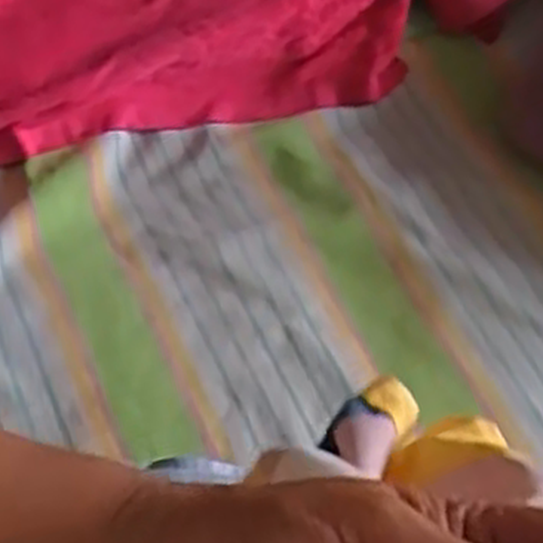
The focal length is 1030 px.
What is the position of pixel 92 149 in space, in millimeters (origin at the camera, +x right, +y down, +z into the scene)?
(-151, -103, 856)

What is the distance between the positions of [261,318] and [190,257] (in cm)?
7.8

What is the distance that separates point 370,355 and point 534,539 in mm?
536

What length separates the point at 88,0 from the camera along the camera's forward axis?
860 mm

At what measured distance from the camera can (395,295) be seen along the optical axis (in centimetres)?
82.9

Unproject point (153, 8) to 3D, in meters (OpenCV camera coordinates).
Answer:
(-0.103, -0.229, 0.873)

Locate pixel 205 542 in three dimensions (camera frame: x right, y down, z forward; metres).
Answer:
(-0.017, 0.070, 0.276)

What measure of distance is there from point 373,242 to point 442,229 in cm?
6.0

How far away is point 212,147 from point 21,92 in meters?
0.167

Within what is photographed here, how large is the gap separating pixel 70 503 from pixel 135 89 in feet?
2.012

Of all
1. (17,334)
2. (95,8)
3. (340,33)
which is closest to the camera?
(17,334)

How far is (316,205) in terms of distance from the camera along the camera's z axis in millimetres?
863

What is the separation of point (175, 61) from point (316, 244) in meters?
0.200

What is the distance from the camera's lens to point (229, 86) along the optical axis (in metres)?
0.912

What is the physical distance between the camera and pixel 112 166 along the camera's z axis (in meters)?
0.856

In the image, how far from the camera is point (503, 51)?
95.0 cm

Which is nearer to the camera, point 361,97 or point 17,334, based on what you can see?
point 17,334

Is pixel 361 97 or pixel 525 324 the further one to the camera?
pixel 361 97

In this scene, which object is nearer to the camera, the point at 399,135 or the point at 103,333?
the point at 103,333

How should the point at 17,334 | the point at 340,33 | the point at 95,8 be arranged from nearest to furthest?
the point at 17,334 < the point at 95,8 < the point at 340,33

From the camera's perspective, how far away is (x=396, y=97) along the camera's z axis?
933 millimetres

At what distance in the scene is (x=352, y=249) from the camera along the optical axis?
0.847m

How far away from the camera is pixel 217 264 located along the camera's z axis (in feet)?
2.678
